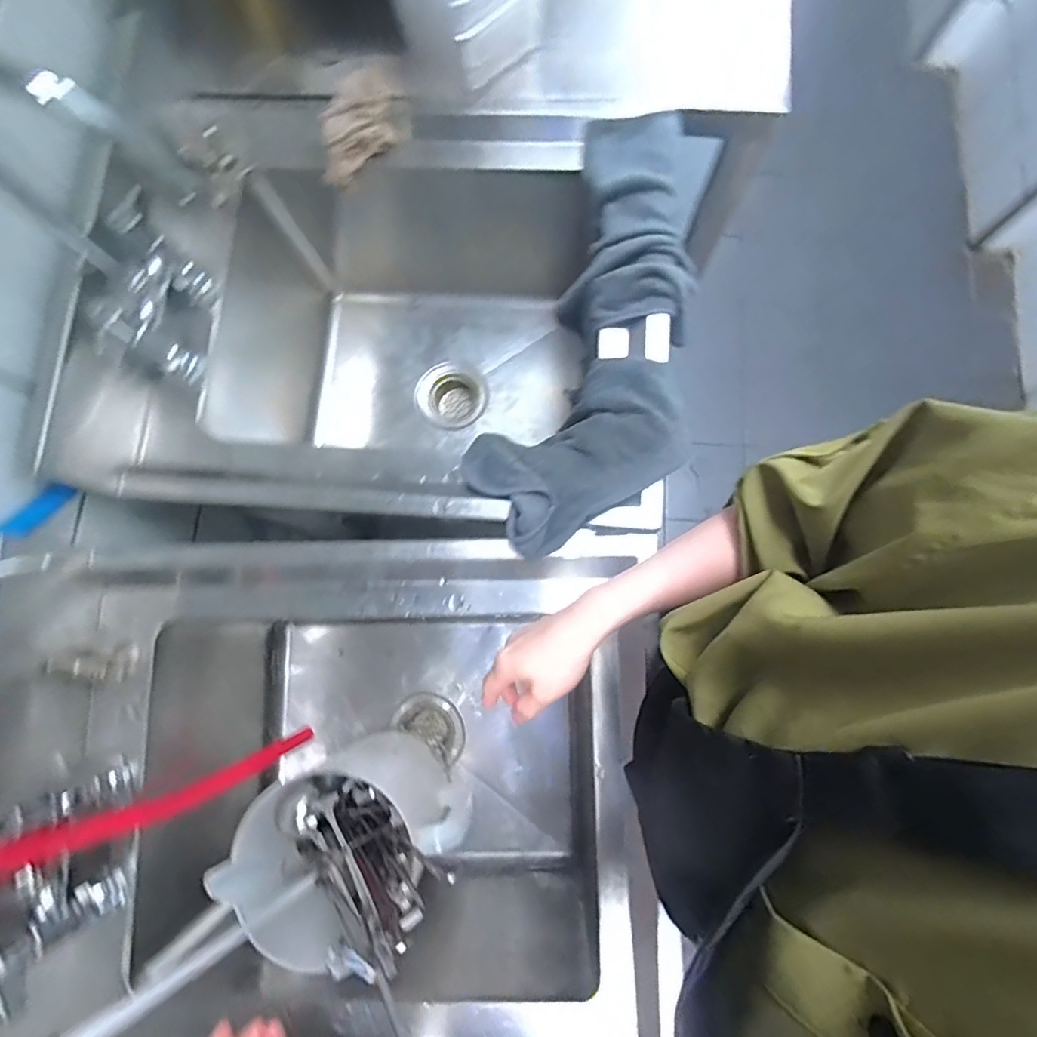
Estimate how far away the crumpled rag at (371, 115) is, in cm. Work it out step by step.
Edges: (352, 71), (351, 183)
Actual size ≈ 13.2 cm
Size in pixels = √((352 - 351)² + (183 - 71)²) = 112 px
Focal length ≈ 550 px
Distance from the camera = focal length · actual size / size in pixels = 550 · 13.2 / 112 = 64.8 cm
